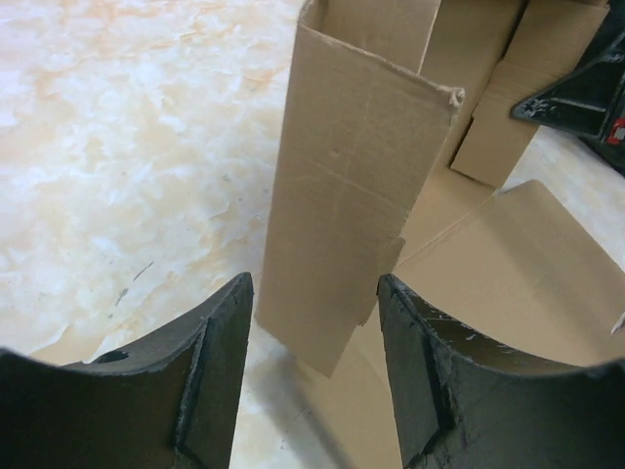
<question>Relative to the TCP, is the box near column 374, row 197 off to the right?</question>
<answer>yes</answer>
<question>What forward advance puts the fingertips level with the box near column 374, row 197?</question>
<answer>25 millimeters</answer>
